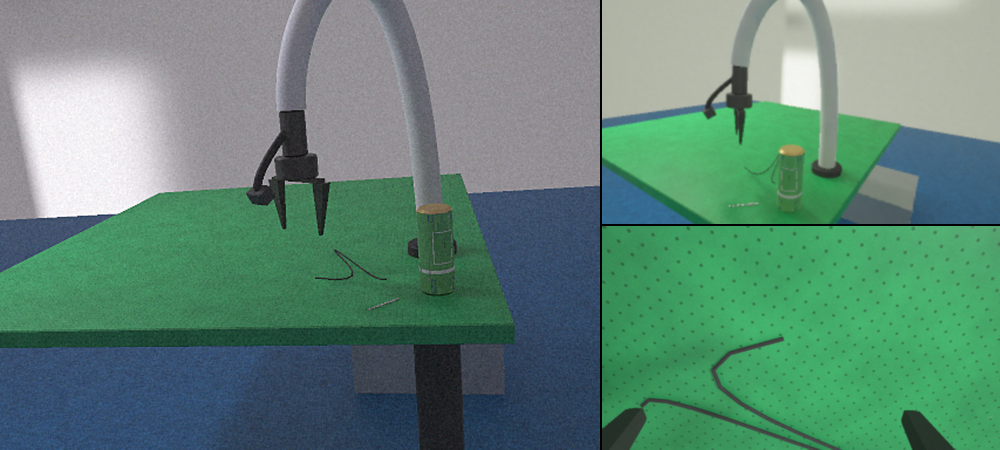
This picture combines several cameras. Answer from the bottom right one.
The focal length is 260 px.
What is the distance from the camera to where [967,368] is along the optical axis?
0.189m

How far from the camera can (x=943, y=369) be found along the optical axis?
0.190 m

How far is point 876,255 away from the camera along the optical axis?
15.1cm

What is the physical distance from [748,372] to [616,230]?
0.114 metres

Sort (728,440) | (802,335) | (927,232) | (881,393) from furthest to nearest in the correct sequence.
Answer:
(728,440)
(881,393)
(802,335)
(927,232)

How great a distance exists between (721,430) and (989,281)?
22.0 cm

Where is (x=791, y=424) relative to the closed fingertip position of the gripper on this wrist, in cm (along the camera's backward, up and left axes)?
(-12.6, -4.5, -0.1)

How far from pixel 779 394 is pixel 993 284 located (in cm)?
15.9

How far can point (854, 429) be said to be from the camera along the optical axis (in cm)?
21.8

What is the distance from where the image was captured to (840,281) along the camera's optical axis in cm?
15.8

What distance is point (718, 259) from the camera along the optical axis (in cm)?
15.1

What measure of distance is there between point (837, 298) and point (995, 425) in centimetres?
17.9

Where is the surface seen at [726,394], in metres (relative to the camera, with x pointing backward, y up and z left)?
(-0.195, -0.042, 0.055)

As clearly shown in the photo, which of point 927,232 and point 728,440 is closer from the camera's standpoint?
point 927,232

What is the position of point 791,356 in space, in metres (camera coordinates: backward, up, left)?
(-0.183, -0.013, 0.007)

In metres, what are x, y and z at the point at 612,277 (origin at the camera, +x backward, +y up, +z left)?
(-0.155, 0.036, 0.112)

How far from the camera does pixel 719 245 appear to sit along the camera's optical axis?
0.147 metres

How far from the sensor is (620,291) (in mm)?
159

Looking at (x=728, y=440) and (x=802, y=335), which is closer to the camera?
(x=802, y=335)

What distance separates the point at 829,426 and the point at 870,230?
0.152 m

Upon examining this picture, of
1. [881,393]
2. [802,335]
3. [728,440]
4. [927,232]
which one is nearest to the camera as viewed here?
[927,232]

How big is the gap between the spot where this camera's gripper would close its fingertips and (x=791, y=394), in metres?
0.112

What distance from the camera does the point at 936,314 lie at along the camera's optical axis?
16.9 cm

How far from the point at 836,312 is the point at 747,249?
6.6 cm

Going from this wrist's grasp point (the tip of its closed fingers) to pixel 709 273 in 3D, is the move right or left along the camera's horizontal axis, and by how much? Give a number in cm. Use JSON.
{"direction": "left", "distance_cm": 4.6}

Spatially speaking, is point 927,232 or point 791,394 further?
point 791,394

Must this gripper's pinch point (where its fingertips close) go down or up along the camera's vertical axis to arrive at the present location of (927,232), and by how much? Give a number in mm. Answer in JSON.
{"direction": "up", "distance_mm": 85}
